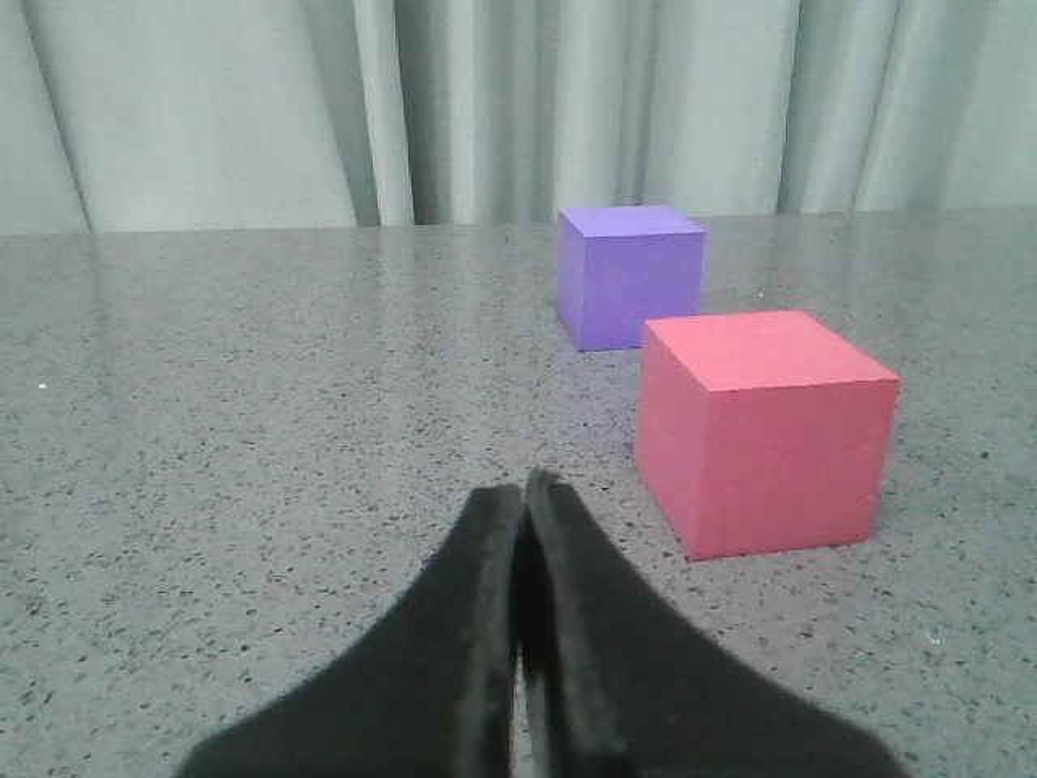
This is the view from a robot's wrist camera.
1. With image rows numbered from the top starting at zero, is the row number of the pink-red cube at (765, 414) larger than that of the purple cube at (632, 260)?
Yes
2. At a constant speed, which of the purple cube at (632, 260) or the pink-red cube at (765, 414) would the camera reach sooner if heading straight for it?
The pink-red cube
3. Taking max over x of the image's centre point and the pink-red cube at (765, 414), which would be picked, the object or the centre?
The object
4. To protect a centred gripper from the pink-red cube at (765, 414), on which side should a bumper pad go, left or right?
Right
